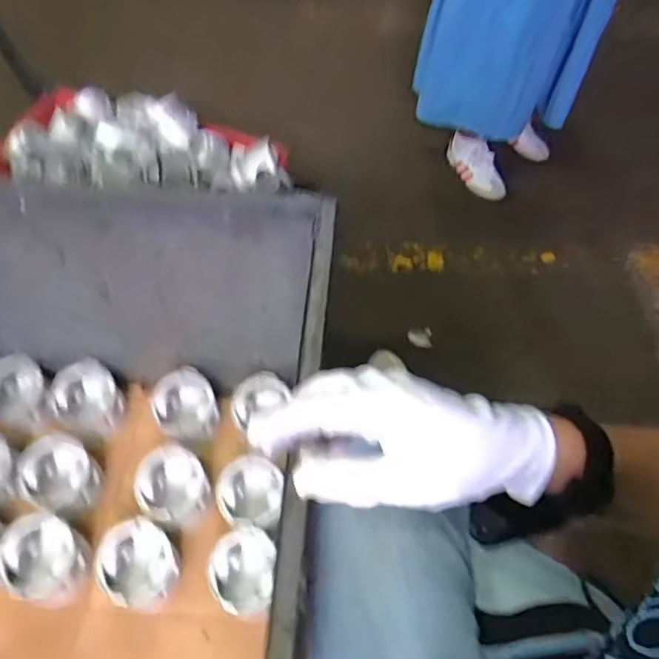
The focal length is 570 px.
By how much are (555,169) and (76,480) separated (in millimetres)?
1508

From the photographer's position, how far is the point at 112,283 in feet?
2.573

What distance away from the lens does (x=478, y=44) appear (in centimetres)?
135.4

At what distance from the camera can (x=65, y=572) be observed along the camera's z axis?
0.794 metres

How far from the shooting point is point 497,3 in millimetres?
1215

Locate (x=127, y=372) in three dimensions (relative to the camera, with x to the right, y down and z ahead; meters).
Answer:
(-0.339, 0.073, 0.962)

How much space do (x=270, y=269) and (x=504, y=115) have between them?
3.659ft

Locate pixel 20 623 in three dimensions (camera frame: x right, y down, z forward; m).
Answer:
(-0.449, 0.426, 0.831)

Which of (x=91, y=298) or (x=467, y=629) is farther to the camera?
(x=91, y=298)

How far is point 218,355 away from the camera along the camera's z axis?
920mm

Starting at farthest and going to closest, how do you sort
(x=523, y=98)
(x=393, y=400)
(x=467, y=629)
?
(x=523, y=98)
(x=467, y=629)
(x=393, y=400)

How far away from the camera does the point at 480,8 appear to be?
1.259m

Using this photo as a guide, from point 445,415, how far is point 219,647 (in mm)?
663

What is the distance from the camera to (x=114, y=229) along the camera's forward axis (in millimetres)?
692

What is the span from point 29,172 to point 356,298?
667 mm

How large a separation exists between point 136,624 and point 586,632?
0.633 m

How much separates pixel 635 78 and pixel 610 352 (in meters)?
0.746

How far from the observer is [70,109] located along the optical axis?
121.1 cm

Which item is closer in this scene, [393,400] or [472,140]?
[393,400]

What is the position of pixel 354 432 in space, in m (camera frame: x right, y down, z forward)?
(0.014, 0.058, 0.323)

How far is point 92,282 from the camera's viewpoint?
0.783 metres

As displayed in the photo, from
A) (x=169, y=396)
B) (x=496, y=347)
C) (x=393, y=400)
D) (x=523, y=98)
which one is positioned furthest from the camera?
(x=523, y=98)

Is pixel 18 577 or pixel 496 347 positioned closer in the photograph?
pixel 18 577
